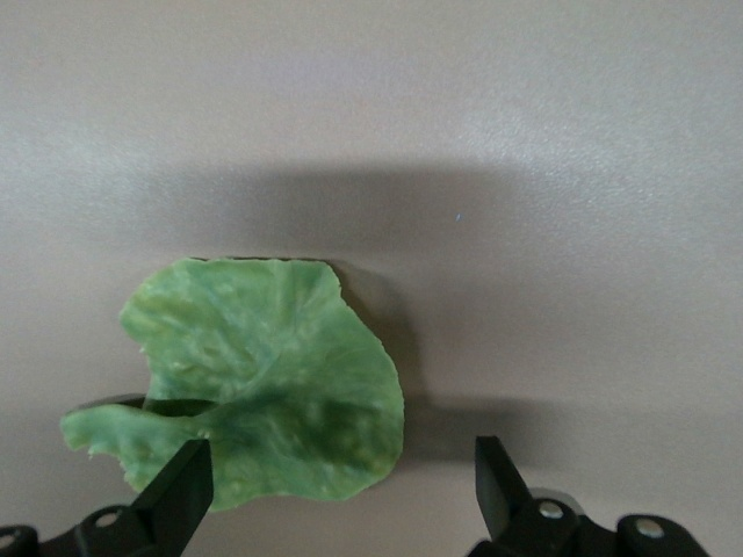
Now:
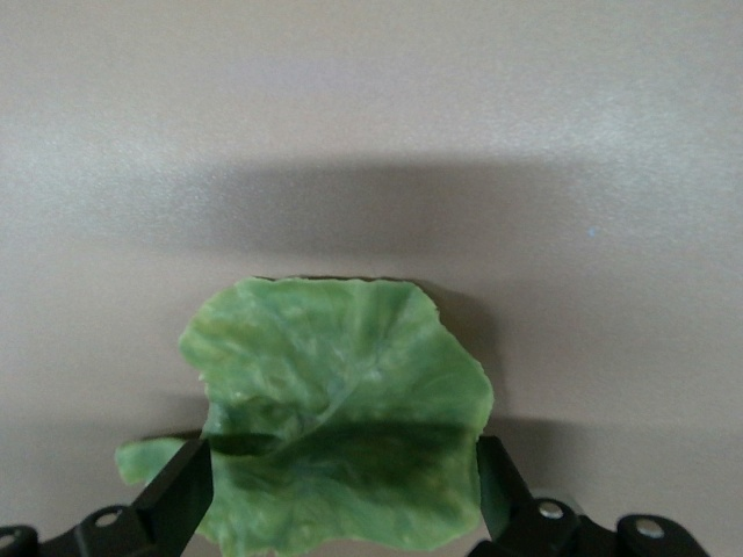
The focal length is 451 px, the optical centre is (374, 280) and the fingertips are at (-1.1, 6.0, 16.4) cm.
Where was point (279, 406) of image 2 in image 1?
[213, 374]
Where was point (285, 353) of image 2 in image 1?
[217, 325]
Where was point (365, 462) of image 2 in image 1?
[289, 423]
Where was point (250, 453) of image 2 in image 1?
[185, 414]
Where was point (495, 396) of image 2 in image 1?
[398, 369]
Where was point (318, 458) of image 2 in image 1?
[247, 420]
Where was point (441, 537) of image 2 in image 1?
[353, 488]
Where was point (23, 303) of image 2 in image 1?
out of view
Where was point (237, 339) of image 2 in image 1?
[174, 314]
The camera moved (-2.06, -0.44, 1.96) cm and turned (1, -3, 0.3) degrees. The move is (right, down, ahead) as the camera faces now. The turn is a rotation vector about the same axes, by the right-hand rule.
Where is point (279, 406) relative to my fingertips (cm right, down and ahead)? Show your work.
Same point in image 1: (213, 374)
Lens distortion: small
Without the rotation = (213, 374) rotated by (-1, 3, -0.3) degrees = (239, 381)
Disparity in x = 239 - 279 = -40 px
Pixels from centre = 239 - 374 = -135 px
Depth = (focal length * move right - pixels from centre * move ahead) / disparity = (451 * (-2.06) - (-135) * 1.96) / (-40) = (-929.06 - (-264.6)) / (-40) = -664.46 / (-40) = 16.6 cm
Right of the camera = (x - centre x) * depth / focal length = (279 - 374) * 16.6 / 451 = -3.5 cm
Down from the camera = (y - centre y) * depth / focal length = (406 - 280) * 16.6 / 451 = 4.6 cm
From the fingertips = (right, down, depth) - fingertips = (-3.5, 4.6, 16.6) - (-1.1, 6.0, 16.4) = (-2.4, -1.4, 0.2) cm
Between the fingers? maybe
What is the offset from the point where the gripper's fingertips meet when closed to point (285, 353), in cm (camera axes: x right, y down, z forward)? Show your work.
Same point in image 1: (217, 325)
Lens distortion: small
Without the rotation = (217, 325) rotated by (-1, 3, -0.3) degrees = (243, 333)
Disparity in x = 243 - 285 = -42 px
Pixels from centre = 243 - 374 = -131 px
Depth = (focal length * move right - pixels from centre * move ahead) / disparity = (451 * (-2.06) - (-131) * 1.96) / (-42) = (-929.06 - (-256.76)) / (-42) = -672.3 / (-42) = 16.0 cm
Right of the camera = (x - centre x) * depth / focal length = (285 - 374) * 16.0 / 451 = -3.2 cm
Down from the camera = (y - centre y) * depth / focal length = (353 - 280) * 16.0 / 451 = 2.6 cm
From the fingertips = (right, down, depth) - fingertips = (-3.2, 2.6, 16.0) - (-1.1, 6.0, 16.4) = (-2.1, -3.4, -0.4) cm
Between the fingers? no
